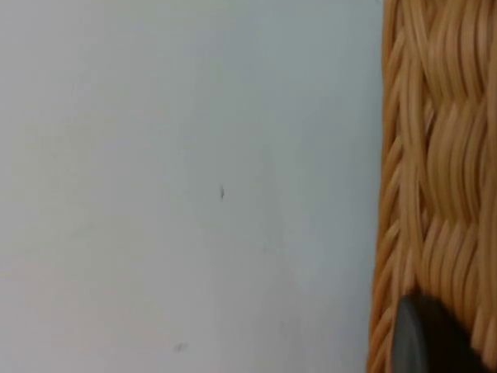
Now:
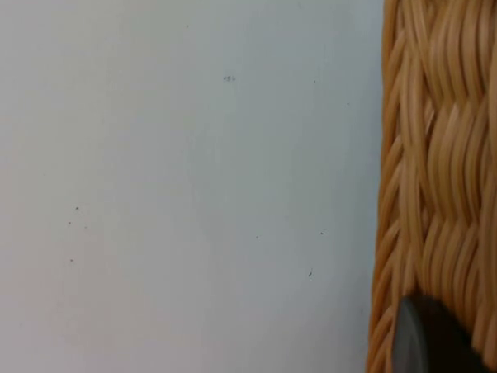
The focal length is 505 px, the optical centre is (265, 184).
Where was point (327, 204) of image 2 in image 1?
out of view
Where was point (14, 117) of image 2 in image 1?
out of view
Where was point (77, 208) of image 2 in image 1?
out of view
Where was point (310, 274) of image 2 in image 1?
out of view
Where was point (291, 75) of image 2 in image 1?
[258, 333]
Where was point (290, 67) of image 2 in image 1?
[257, 323]
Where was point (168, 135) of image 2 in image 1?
out of view
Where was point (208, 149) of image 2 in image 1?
out of view
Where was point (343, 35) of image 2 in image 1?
[321, 270]
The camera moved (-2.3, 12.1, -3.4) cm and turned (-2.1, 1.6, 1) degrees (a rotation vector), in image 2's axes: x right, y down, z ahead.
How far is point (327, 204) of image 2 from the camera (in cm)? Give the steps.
In image 1: out of view, so can't triangulate
Depth ≈ 28.9 cm
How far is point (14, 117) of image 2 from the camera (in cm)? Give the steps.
In image 1: out of view, so can't triangulate
Depth ≈ 20.1 cm
